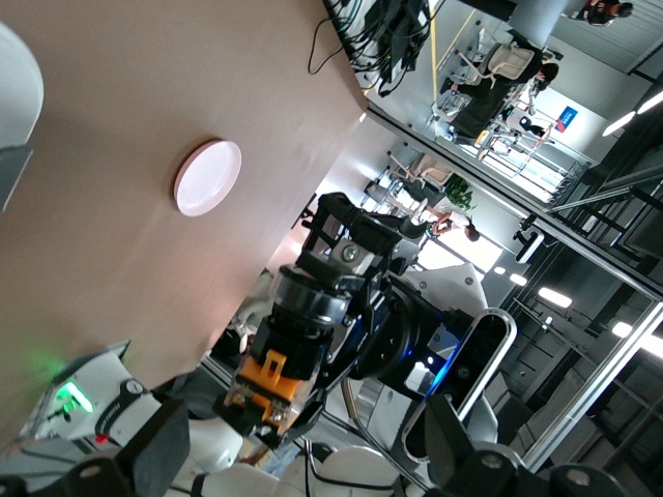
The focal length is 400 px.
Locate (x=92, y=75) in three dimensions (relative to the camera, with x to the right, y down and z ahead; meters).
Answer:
(-0.318, -0.234, 0.523)

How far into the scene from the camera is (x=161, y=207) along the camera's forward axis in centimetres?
81.6

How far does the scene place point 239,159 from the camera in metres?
0.934

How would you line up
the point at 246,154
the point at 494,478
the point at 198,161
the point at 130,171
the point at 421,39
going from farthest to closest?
the point at 421,39 → the point at 246,154 → the point at 198,161 → the point at 130,171 → the point at 494,478

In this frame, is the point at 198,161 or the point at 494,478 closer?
the point at 494,478

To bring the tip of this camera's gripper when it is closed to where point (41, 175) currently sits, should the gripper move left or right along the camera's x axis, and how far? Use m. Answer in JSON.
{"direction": "left", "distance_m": 0.392}

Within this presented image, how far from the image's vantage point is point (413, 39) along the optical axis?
1.225 m

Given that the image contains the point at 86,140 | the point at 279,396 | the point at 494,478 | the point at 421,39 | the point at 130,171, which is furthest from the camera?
the point at 421,39

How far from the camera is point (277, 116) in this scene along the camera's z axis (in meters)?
0.984

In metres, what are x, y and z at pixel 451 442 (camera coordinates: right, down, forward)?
(0.034, 0.055, 0.116)

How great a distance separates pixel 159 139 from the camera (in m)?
0.693

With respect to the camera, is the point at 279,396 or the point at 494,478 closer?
the point at 494,478

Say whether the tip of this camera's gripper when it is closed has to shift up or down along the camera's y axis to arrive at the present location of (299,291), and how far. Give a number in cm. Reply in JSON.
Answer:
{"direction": "up", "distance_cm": 3.3}

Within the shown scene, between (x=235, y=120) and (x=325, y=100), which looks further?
(x=325, y=100)

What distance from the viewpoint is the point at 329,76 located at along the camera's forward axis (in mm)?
1082

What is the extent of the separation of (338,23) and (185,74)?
460mm

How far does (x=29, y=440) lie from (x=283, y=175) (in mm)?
911

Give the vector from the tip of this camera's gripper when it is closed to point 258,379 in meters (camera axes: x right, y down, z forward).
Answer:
(-0.048, 0.034, 0.141)

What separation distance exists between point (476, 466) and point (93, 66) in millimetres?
617

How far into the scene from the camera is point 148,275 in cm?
92.7

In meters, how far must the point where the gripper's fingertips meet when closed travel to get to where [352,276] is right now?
0.166

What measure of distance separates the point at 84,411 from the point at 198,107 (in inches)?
27.46

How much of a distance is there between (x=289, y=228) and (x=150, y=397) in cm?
81.1

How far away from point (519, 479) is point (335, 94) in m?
1.210

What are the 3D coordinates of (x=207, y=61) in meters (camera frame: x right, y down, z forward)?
(-0.216, -0.326, 0.678)

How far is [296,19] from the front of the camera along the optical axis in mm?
813

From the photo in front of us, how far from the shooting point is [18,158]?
13.93 inches
